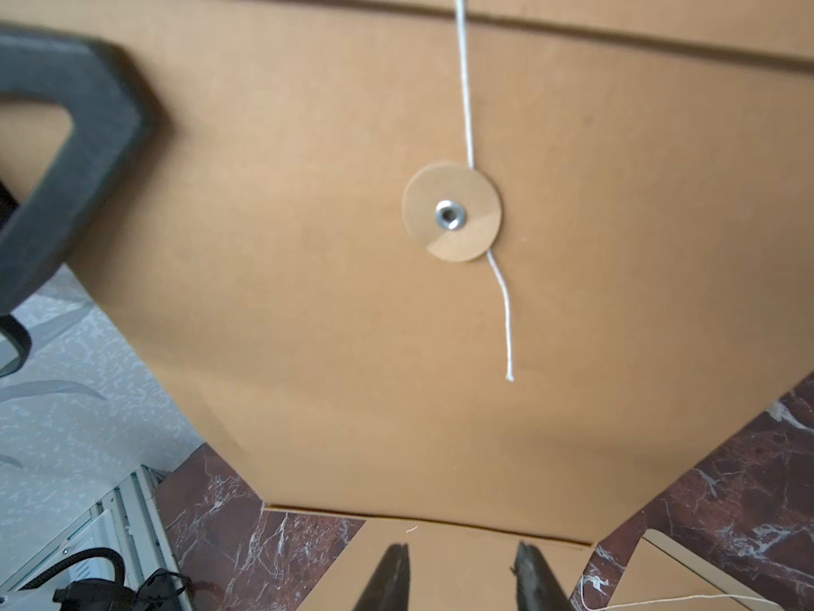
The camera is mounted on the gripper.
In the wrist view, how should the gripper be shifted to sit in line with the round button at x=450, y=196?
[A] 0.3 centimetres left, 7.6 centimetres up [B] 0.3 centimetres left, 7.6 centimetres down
A
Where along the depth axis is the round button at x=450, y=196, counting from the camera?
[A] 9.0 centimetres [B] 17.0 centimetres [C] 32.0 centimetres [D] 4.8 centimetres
A
